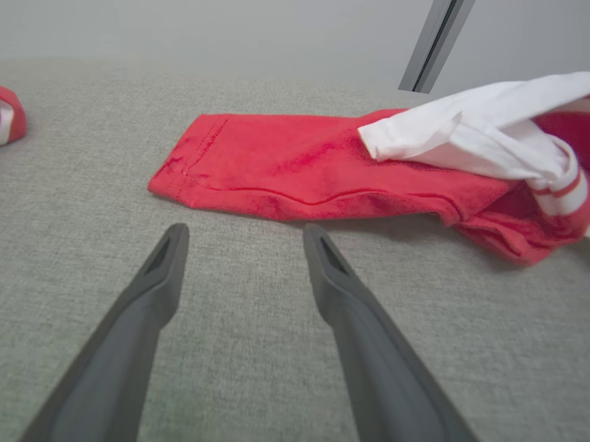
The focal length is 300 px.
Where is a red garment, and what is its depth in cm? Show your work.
Pixel: (271, 166)
Edge pixels: (181, 139), (534, 199)
Apparent span = sqrt((534 - 181)**2 + (199 - 139)**2) = 358 px
True span ~ 18.6 cm
Depth = focal length * true span / apparent span = 300 * 18.6 / 358 = 15.6 cm
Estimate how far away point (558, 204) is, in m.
0.129
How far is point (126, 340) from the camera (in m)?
0.065
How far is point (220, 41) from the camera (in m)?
0.580
